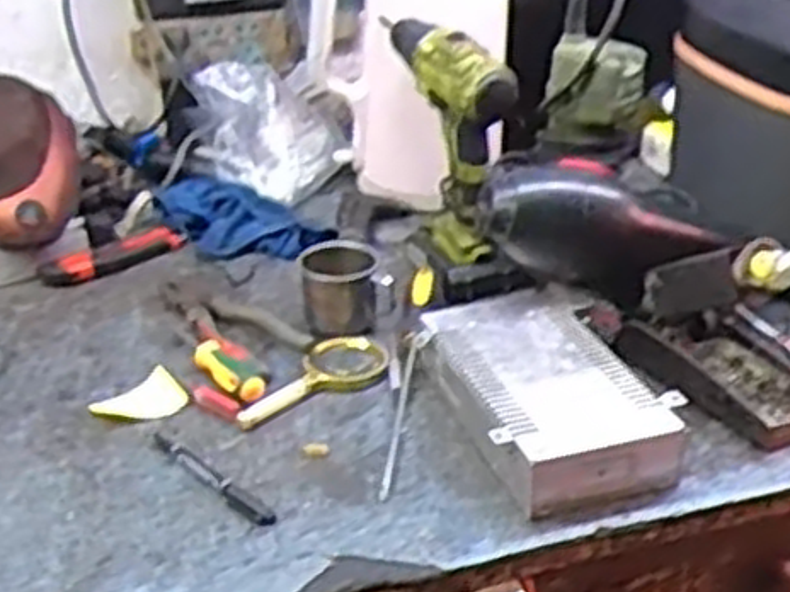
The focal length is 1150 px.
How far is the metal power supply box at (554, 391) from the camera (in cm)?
88.3
